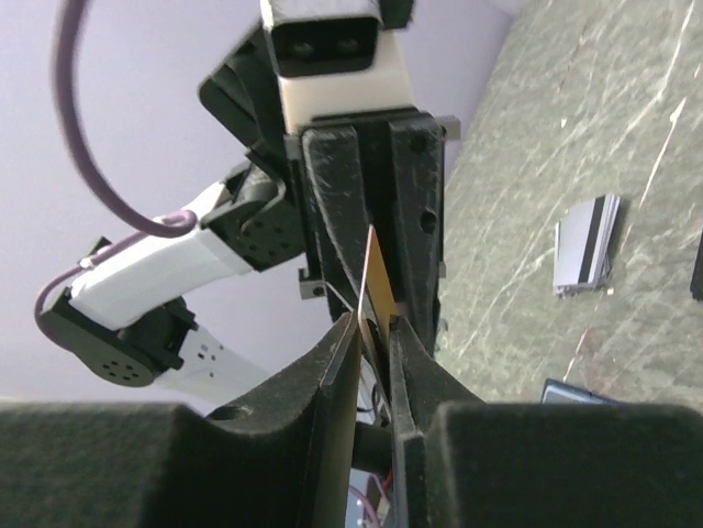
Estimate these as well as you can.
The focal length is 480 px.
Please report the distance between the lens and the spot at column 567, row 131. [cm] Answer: 54.1 cm.
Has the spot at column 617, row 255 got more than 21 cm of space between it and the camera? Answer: Yes.
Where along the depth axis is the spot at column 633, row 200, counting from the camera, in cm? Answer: 39.7 cm.
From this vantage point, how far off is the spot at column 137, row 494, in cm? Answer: 3.1 cm.
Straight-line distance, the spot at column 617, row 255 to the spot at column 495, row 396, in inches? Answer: 7.6 in.
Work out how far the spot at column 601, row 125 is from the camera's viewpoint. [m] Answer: 0.478 m.
